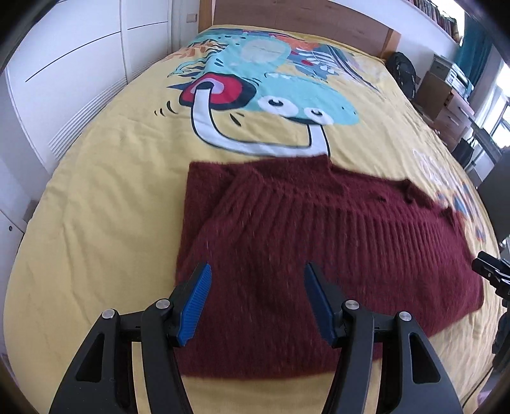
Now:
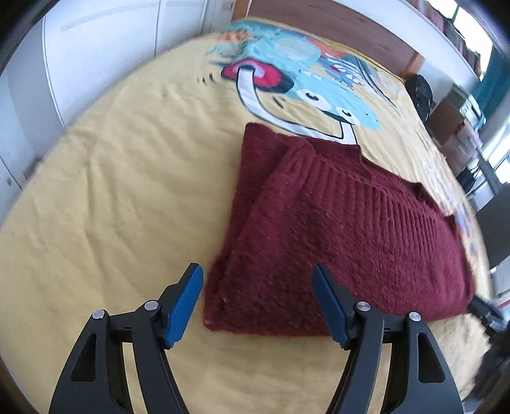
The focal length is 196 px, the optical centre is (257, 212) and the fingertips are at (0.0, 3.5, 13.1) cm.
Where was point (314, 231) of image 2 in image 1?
[254, 282]
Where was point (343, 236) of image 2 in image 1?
[293, 279]
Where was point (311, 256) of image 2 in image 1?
[251, 310]
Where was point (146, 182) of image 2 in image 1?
[110, 244]
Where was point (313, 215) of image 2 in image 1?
[253, 264]
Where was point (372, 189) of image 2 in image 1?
[336, 212]
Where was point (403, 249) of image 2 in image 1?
[378, 274]
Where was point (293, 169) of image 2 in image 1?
[231, 213]
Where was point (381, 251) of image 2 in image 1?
[346, 286]
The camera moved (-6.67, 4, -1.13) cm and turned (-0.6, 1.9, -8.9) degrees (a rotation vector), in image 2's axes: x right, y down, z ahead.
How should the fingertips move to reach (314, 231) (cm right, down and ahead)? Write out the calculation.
Match in image 1: (254, 282)
Lens distortion: small
Corrected for the turn = (254, 282) rotated by (0.6, -1.9, 8.9) degrees = (237, 278)
Parallax in x = 237 - 314 = -77 px
Pixels from centre = 237 - 257 = -20 px
Depth = (focal length · move right - pixels from centre · move ahead) / parallax = (196 · (-6.67) - (-20) · (-1.13)) / (-77) = (-1307.32 - 22.6) / (-77) = -1329.92 / (-77) = 17.3 cm
Right of the camera ≈ 5.2 cm
Down from the camera ≈ 1.7 cm
From the fingertips = (right, down, depth) - fingertips = (5.2, 1.7, 17.3) - (0.0, 3.5, 13.1) = (5.2, -1.8, 4.2) cm
Between the fingers? no
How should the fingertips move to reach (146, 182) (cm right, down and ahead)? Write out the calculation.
Match in image 1: (110, 244)
Lens distortion: too large to triangulate
Depth by eye ≈ 19.4 cm
Right of the camera ≈ -12.4 cm
Down from the camera ≈ -3.4 cm
From the fingertips = (right, down, depth) - fingertips = (-12.4, -3.4, 19.4) - (0.0, 3.5, 13.1) = (-12.4, -6.9, 6.3) cm
Between the fingers? no
